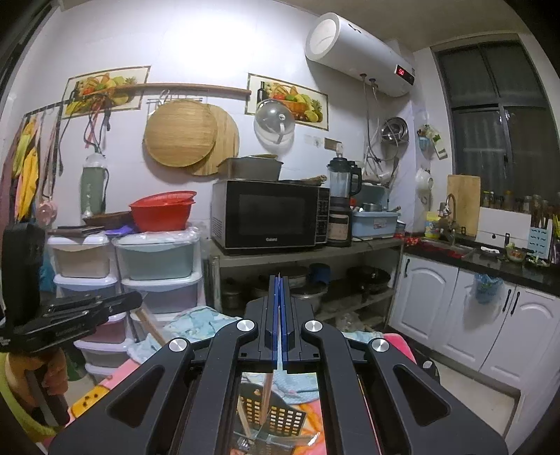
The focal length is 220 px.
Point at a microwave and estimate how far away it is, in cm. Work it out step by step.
Location: (253, 217)
Edge pixels: (270, 182), (270, 250)
Apparent span = 250 − 182 = 68 px
True span ≈ 26.7 cm
Distance from the camera = focal length × true span ÷ apparent span = 220 × 26.7 ÷ 68 = 86.4 cm
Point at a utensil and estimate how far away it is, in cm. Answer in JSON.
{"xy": [181, 131], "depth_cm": 91.4}
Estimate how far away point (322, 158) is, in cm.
133.1
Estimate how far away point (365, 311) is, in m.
1.339
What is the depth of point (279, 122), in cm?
106.8
